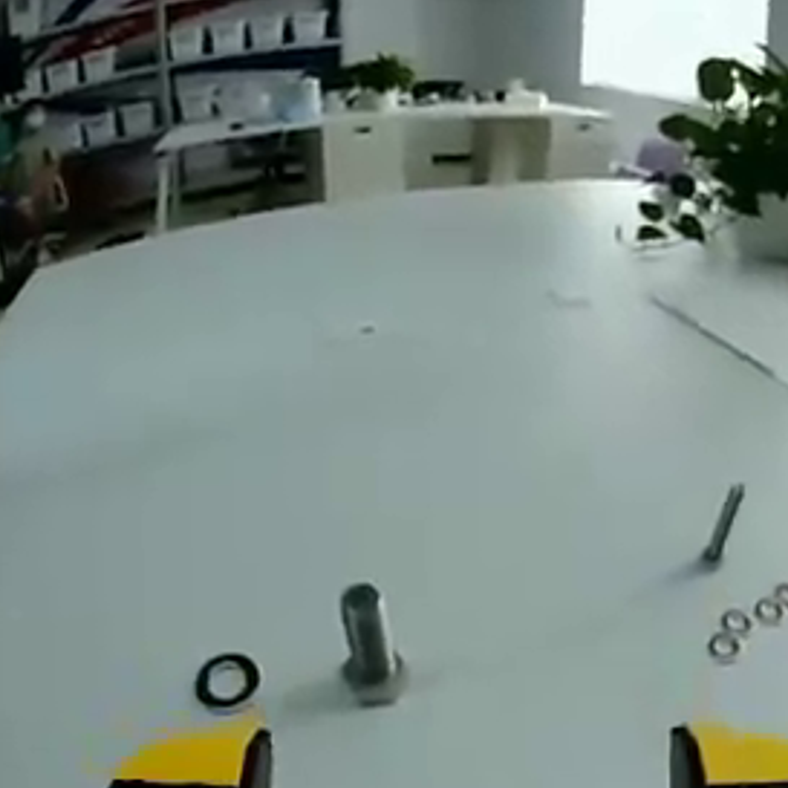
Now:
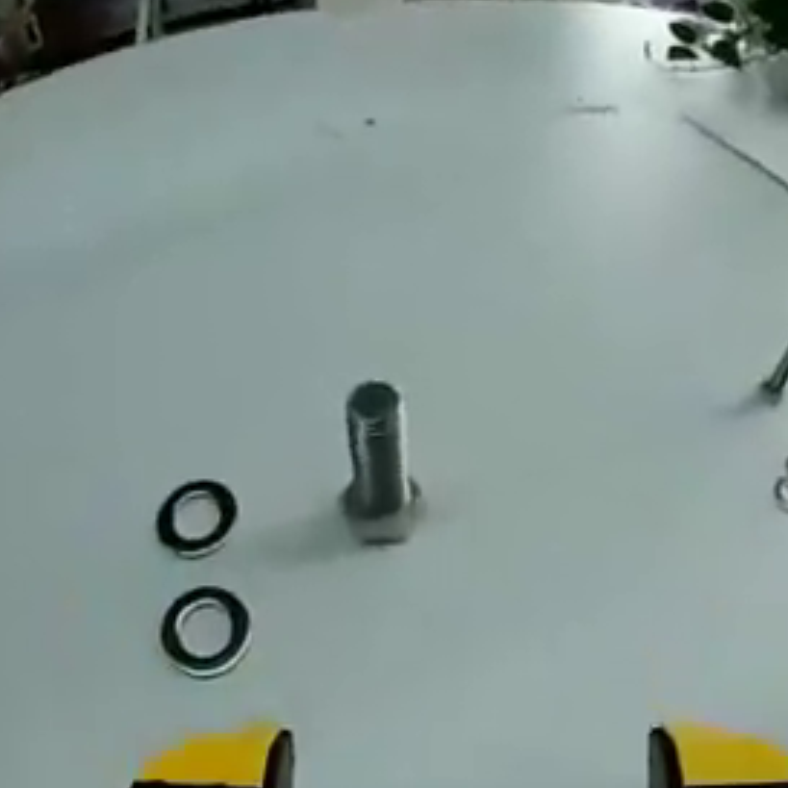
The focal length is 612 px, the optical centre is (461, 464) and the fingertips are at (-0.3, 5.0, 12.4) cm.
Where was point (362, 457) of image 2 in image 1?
[355, 638]
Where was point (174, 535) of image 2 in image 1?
[209, 695]
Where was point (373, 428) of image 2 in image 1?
[361, 617]
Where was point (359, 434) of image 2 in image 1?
[351, 621]
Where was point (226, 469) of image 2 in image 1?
[249, 644]
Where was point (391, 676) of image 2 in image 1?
out of view
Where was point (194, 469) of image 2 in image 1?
[221, 643]
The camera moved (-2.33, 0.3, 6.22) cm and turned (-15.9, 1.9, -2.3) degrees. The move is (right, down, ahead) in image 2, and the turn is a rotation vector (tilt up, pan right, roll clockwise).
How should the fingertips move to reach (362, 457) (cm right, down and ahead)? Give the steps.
Same point in image 1: (355, 638)
Lens distortion: too large to triangulate
Depth by eye: about 20.3 cm
Right of the camera = (x - centre x) * depth / focal length = (362 - 461) * 20.3 / 612 = -3.3 cm
Down from the camera = (y - centre y) * depth / focal length = (457 - 464) * 20.3 / 612 = -0.2 cm
Offset = (right, down, depth) - fingertips = (-3.3, -0.2, 20.3) - (-0.3, 5.0, 12.4) = (-3.0, -5.2, 7.9) cm
Is that point where the fingertips would close? no
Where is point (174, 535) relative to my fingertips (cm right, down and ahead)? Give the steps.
Same point in image 1: (209, 695)
Lens distortion: too large to triangulate
Depth by eye: about 22.9 cm
Right of the camera: about -11.7 cm
Down from the camera: about 2.9 cm
Offset = (right, down, depth) - fingertips = (-11.7, 2.9, 22.9) - (-0.3, 5.0, 12.4) = (-11.4, -2.1, 10.5) cm
Is that point where the fingertips would close? no
